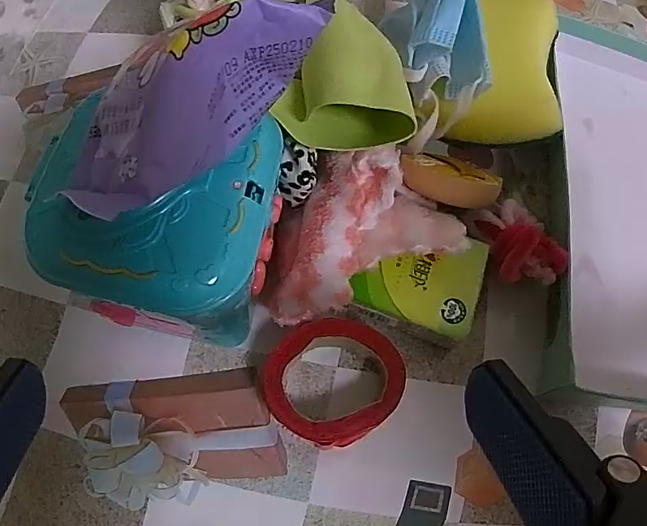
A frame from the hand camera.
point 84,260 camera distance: 13.8cm.
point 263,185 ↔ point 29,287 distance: 15.0cm.
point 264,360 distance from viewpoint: 21.6cm.
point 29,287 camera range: 22.1cm.
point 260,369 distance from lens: 21.4cm.
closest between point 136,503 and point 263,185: Point 263,185.
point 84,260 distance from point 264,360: 10.0cm.
